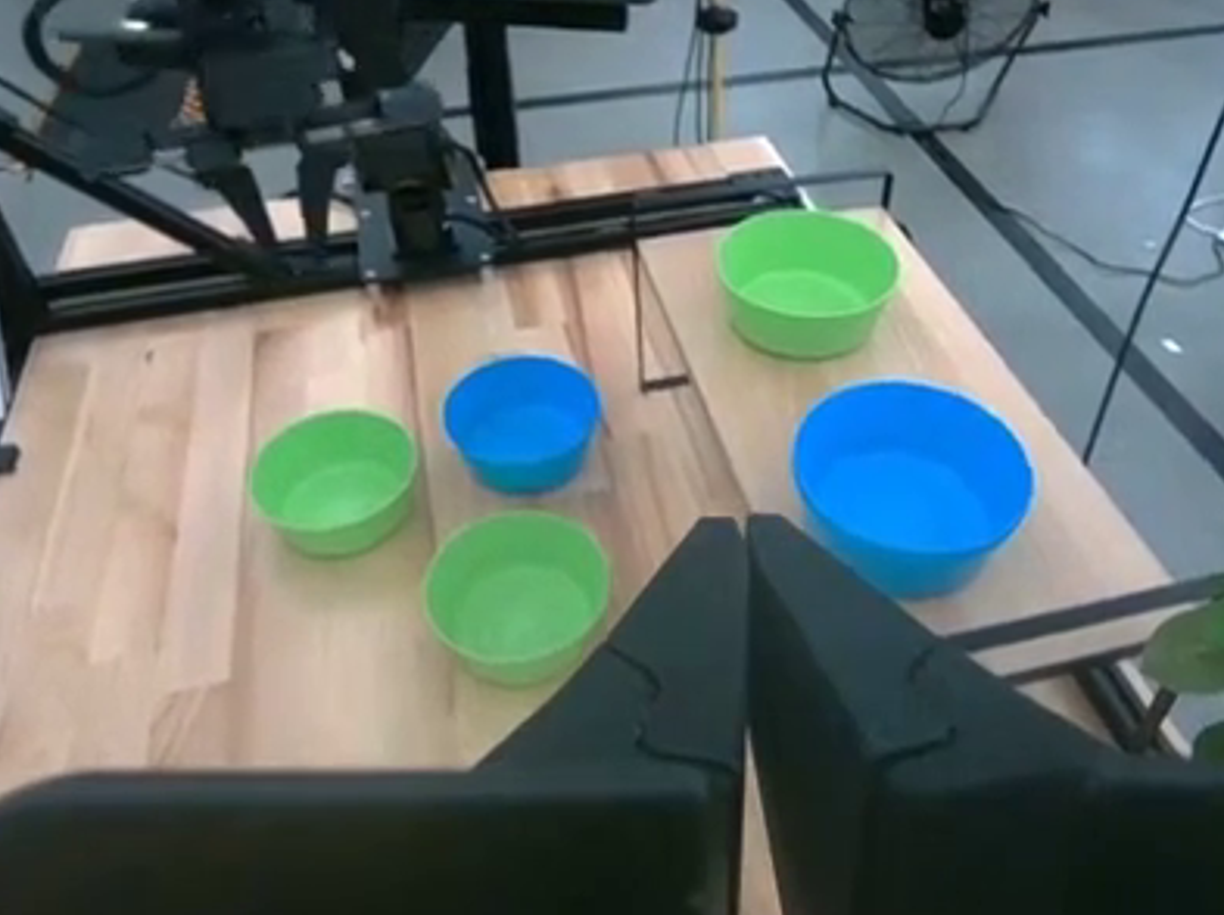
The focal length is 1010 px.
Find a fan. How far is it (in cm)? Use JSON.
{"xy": [945, 7], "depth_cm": 281.9}
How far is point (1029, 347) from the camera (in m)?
2.21
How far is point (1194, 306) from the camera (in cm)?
231.4
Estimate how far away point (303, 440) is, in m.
0.76
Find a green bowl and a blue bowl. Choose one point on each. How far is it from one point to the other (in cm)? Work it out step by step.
Green bowl: pixel (805, 266), depth ≈ 69.8 cm
Blue bowl: pixel (521, 409), depth ≈ 82.2 cm
Gap in the image plane ≈ 23.4 cm
Depth gap = 82.2 - 69.8 = 12.4 cm
Distance = √(gap in the image plane² + depth gap²) = √(23.4² + 12.4²) = 26.5 cm
